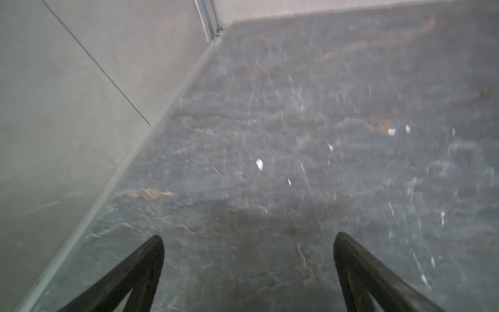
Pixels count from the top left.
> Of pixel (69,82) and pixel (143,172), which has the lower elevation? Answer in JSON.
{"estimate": "pixel (143,172)"}
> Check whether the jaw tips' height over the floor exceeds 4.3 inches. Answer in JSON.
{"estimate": false}
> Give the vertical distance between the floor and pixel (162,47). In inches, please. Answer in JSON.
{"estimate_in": 1}
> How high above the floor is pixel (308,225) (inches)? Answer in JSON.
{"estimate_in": 0}
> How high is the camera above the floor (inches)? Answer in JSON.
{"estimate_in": 6}
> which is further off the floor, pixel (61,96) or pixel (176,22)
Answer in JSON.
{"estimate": "pixel (61,96)"}
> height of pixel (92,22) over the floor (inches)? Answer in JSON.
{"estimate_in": 4}
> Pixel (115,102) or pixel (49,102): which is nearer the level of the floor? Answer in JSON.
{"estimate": "pixel (115,102)"}
